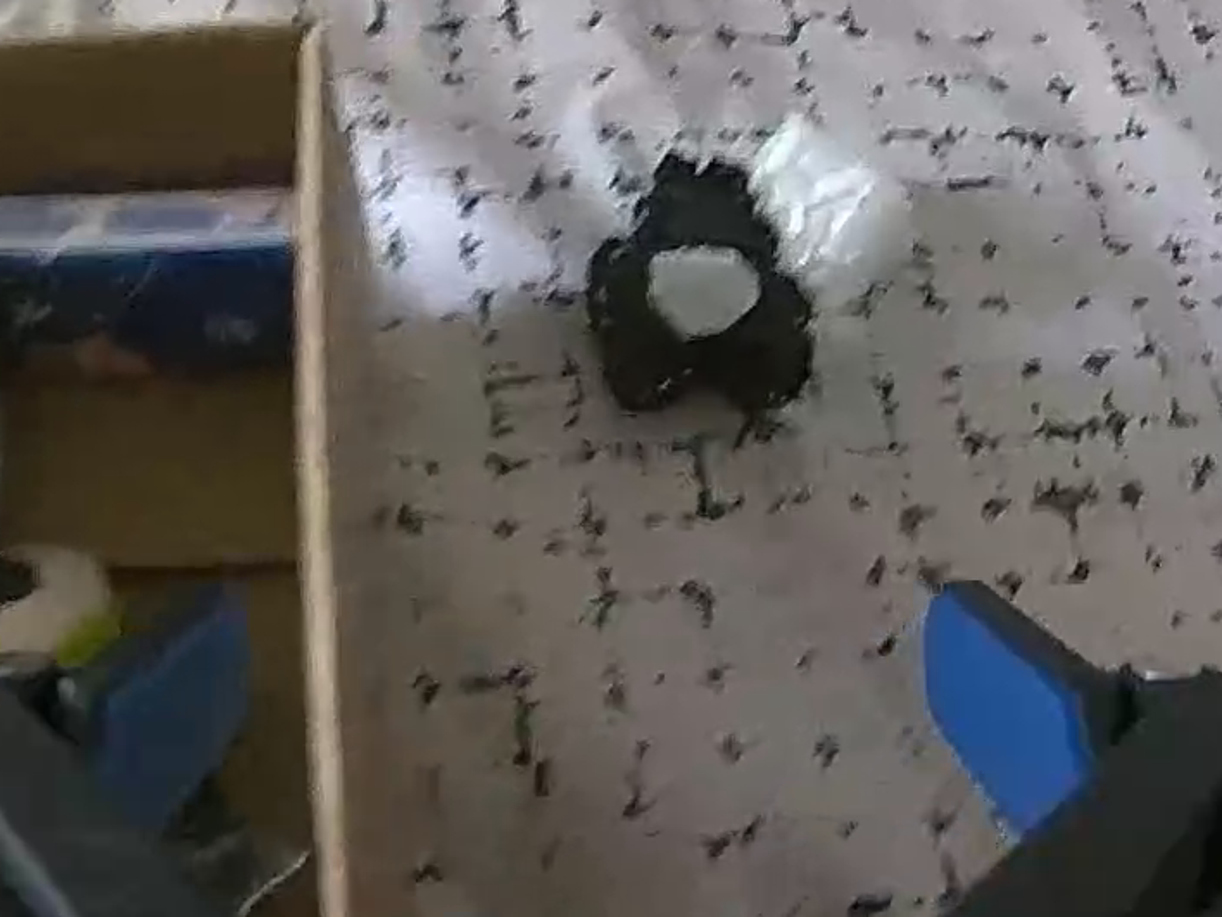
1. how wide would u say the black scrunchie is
0.052 m
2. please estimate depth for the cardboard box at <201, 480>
0.279 m
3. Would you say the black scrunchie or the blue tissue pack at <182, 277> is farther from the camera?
the black scrunchie
